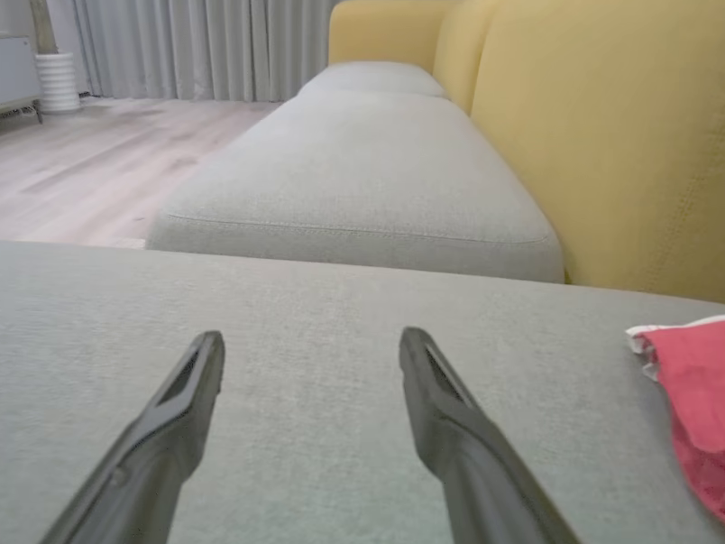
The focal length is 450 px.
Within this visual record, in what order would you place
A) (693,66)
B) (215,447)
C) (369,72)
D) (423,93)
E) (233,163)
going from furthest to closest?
(369,72), (423,93), (233,163), (693,66), (215,447)

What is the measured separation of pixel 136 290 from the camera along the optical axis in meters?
0.316

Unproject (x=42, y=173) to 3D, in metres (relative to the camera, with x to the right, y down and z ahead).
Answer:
(-1.313, -0.412, 1.707)

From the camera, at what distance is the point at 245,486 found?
179 millimetres

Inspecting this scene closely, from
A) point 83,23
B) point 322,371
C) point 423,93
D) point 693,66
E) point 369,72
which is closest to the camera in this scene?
point 322,371

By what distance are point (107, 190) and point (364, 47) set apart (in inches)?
68.79

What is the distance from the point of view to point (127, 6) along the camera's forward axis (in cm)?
315.9

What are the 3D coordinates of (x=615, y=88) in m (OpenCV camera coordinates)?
(0.307, -0.222, 0.597)

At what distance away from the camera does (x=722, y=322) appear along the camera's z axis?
266 millimetres

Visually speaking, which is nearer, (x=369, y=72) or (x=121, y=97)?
(x=369, y=72)

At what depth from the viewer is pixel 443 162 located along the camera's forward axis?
76.5cm

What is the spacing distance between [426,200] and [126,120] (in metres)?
2.697

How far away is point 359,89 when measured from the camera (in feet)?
5.070

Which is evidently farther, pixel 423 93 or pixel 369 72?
pixel 369 72

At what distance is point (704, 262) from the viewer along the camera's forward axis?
1.597 feet

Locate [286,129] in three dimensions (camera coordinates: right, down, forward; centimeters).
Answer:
(-15.6, -29.0, 91.9)

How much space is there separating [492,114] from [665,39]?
681 mm

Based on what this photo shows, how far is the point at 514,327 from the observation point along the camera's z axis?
1.061 feet

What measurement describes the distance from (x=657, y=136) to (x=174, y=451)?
1.875 ft

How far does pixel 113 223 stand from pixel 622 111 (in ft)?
4.311

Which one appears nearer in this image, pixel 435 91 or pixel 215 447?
pixel 215 447

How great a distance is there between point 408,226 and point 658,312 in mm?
276

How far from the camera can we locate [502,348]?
0.297m
